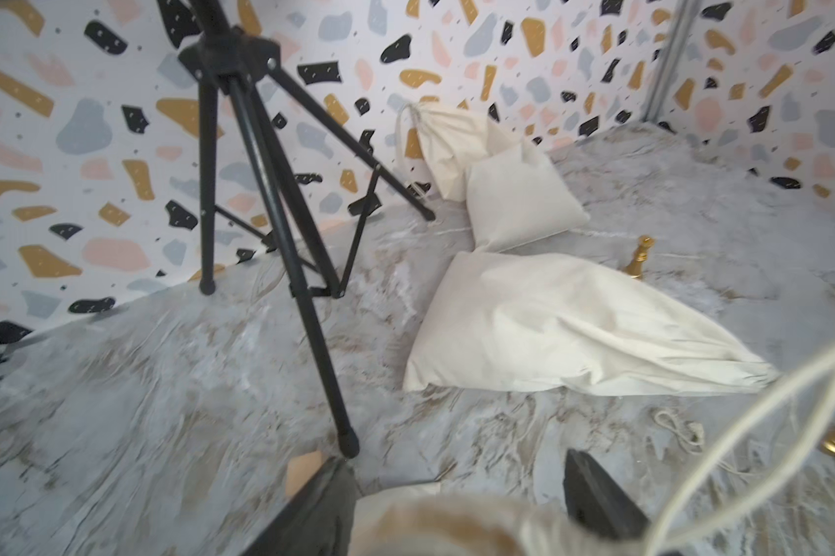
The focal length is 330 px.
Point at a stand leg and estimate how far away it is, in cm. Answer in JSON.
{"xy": [253, 133], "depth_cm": 23.2}
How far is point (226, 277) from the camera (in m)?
0.471
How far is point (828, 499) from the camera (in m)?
0.285
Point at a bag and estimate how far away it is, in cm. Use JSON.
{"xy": [539, 323], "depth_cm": 29.6}
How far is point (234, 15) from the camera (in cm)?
35.4
